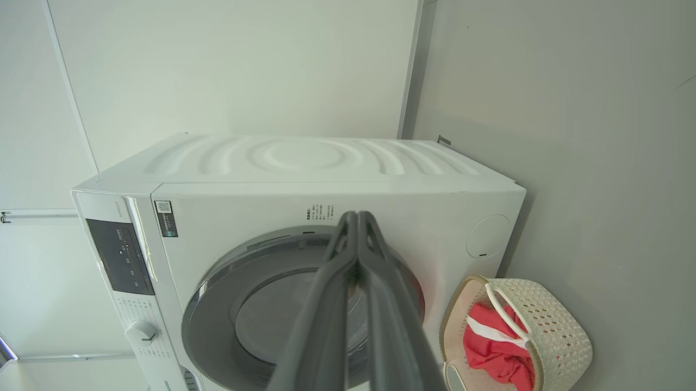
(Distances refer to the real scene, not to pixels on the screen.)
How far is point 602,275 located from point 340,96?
61.7 centimeters

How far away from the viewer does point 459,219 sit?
36.9 centimeters

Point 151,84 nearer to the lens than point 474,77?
nope

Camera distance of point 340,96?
69.9 centimeters

